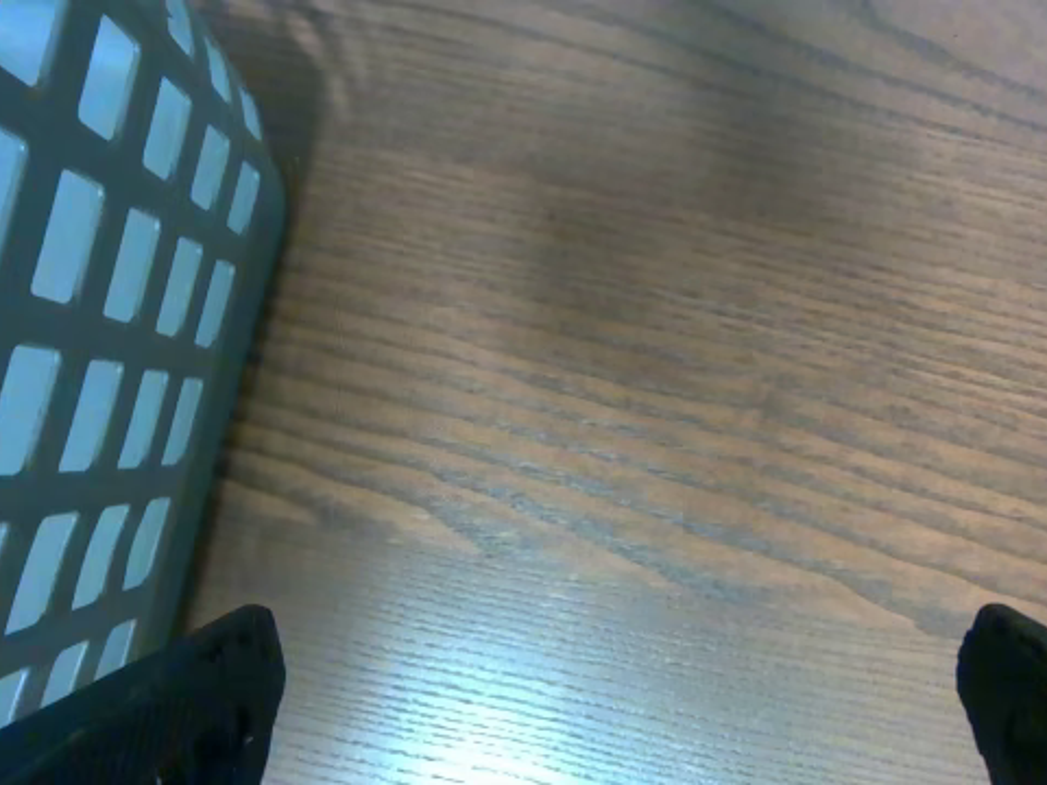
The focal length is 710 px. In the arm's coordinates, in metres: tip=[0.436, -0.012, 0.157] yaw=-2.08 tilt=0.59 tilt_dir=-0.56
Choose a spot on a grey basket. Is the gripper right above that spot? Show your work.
Grey basket: pixel (101, 186)
Going straight down, the gripper lands at: (599, 546)
Error right in the image ≈ -0.107 m
Error up in the image ≈ 0.083 m
Image right, in the arm's axes = (cos(yaw), sin(yaw)) = (cos(-2.08), sin(-2.08)) = (-0.487, -0.873)
Image up, in the arm's axes = (-sin(yaw), cos(yaw)) = (0.873, -0.487)
Move = error right × image right + error up × image up = -0.107 × (-0.487, -0.873) + 0.083 × (0.873, -0.487) = (0.125, 0.053) m
Target = tip + move = (0.436, -0.012) + (0.125, 0.053) = (0.561, 0.041) m
Distance to move = √(0.125² + 0.053²) = 0.136 m
Lined up (within 0.02 m)? 0.136 ≥ 0.02, so no
